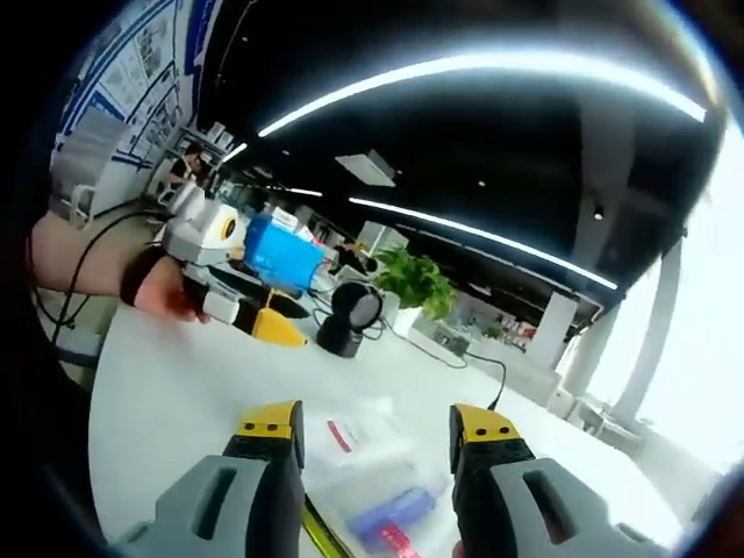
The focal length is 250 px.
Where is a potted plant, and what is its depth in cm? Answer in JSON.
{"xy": [412, 278], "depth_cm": 88.8}
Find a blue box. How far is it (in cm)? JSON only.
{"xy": [285, 260], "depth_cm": 64.4}
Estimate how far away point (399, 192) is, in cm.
451.0
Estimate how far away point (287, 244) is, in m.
0.632
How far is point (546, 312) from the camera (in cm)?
450.8
